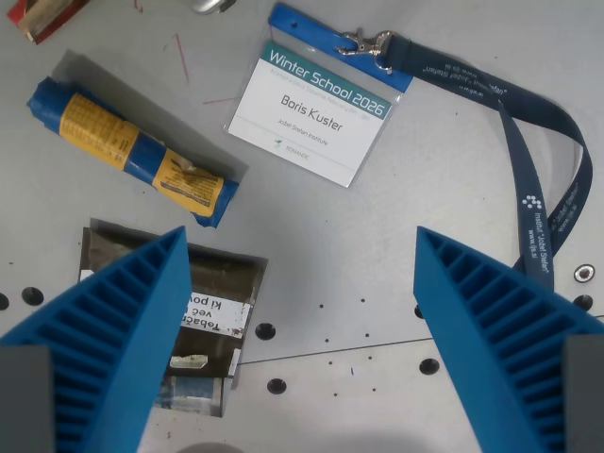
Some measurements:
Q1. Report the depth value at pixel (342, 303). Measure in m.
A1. 0.490

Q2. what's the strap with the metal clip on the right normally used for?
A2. It's worn around the neck to hold a badge or ID card.

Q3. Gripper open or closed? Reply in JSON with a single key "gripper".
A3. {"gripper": "open"}

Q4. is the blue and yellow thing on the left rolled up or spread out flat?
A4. Rolled up

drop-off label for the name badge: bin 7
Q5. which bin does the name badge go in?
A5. The name badge goes in bin 7.

